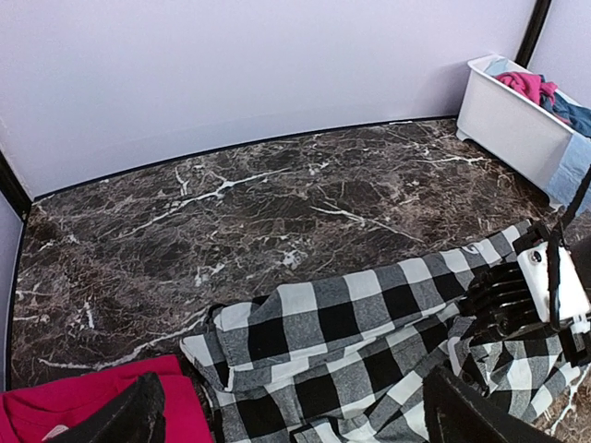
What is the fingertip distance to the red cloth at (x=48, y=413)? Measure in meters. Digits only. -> 0.292
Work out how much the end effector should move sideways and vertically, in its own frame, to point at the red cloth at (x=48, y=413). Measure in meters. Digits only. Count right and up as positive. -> [-0.235, -0.166]
